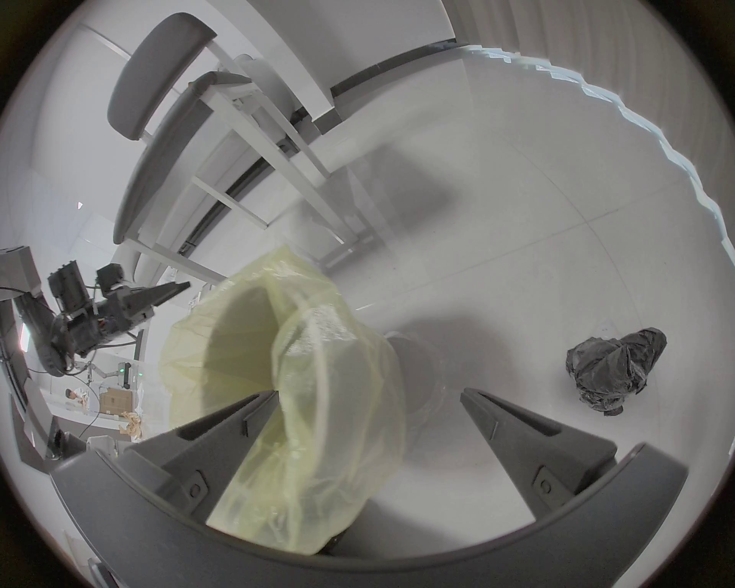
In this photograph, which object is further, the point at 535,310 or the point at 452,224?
the point at 452,224

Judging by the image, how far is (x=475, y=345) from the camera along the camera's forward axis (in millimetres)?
291

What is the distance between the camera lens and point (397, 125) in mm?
605

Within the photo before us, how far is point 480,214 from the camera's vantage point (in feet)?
1.17

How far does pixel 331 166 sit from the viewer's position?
685 millimetres

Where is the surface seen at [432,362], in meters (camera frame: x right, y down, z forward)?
(0.108, 0.113, 0.313)

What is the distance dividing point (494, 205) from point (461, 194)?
0.08 meters

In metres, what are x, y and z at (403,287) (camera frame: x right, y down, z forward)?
(0.071, -0.014, 0.383)

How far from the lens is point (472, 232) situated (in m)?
0.35

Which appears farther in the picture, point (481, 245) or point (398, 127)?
point (398, 127)

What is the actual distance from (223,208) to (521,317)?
1.86 meters

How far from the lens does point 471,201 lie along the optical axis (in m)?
0.37

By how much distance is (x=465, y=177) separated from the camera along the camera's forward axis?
0.40 meters

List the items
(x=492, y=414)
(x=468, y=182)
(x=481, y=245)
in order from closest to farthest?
(x=492, y=414) < (x=481, y=245) < (x=468, y=182)

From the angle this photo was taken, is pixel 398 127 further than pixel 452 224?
Yes

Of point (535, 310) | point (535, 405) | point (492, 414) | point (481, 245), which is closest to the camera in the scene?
point (492, 414)

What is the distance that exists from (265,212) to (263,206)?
0.08m

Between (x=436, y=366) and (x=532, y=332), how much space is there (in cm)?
16.6

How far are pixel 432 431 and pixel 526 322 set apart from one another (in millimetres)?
231

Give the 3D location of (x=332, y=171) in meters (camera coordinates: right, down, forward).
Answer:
(-0.130, -0.461, 0.665)

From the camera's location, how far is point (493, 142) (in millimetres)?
394

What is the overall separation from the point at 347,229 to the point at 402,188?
0.19 meters

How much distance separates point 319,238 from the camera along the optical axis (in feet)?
1.81
